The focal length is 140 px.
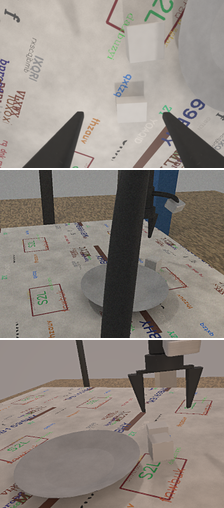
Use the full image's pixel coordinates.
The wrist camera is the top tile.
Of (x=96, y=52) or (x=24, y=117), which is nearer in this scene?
(x=96, y=52)

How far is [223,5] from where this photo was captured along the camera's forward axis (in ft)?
0.522

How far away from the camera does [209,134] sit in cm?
23.7

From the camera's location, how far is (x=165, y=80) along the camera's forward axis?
199 mm

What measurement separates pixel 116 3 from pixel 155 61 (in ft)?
0.286

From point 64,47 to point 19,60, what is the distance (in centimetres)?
6.5

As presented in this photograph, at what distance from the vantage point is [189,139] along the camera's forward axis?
0.104m

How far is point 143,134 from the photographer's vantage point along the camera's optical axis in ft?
0.779

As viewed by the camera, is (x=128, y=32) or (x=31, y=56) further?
(x=31, y=56)

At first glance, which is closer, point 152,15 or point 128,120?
point 152,15

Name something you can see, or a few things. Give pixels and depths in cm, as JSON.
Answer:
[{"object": "block", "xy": [131, 109], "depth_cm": 19.5}]

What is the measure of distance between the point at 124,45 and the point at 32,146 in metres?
0.236

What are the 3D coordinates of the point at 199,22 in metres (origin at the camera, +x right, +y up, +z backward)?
(0.101, 0.070, -0.159)

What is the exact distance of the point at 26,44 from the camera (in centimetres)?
18.0

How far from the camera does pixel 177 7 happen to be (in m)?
0.164

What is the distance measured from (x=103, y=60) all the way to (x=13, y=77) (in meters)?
0.132

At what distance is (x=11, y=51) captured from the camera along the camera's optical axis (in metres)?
0.184

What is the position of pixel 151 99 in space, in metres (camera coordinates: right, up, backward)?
(0.060, -0.023, -0.211)
